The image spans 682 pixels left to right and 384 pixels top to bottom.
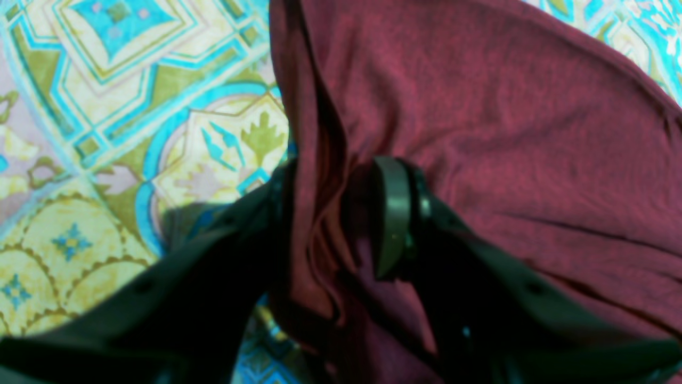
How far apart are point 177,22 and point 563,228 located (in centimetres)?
18.5

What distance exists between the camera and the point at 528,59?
13.0 cm

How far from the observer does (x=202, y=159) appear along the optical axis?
0.12 m

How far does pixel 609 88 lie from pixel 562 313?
0.444 ft

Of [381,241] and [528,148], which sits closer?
[381,241]

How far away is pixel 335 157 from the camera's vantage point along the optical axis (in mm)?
112

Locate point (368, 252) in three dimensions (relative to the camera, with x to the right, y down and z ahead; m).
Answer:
(0.008, 0.021, 0.108)

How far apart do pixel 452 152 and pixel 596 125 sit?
7.6cm

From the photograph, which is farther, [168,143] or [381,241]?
[168,143]

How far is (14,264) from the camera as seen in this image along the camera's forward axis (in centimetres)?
10.2

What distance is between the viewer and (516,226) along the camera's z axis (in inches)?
4.81

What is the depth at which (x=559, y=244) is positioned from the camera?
12.4 cm

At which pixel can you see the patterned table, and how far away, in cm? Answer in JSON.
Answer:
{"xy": [133, 107], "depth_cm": 11.3}

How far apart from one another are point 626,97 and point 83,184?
0.24 m

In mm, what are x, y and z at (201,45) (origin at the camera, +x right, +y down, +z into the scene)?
(-60, -61, 119)

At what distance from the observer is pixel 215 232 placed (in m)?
0.08

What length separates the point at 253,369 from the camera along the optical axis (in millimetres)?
111
